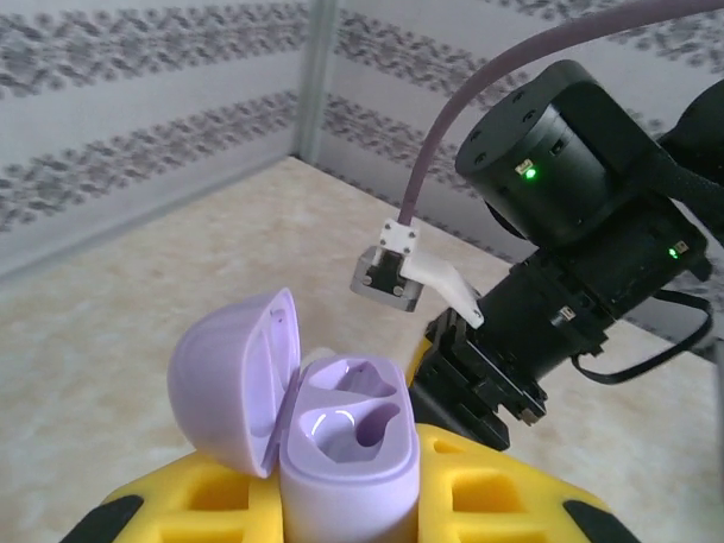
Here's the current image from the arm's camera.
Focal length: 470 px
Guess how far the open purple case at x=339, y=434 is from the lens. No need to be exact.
75 millimeters
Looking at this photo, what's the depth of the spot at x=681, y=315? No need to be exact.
680 millimeters
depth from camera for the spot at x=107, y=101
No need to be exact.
511 millimeters
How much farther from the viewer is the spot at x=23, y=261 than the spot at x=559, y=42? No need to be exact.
352 millimeters
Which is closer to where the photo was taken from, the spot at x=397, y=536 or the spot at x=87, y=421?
the spot at x=397, y=536
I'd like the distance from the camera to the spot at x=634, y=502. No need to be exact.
433 millimeters
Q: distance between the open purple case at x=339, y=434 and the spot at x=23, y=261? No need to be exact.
566 millimeters
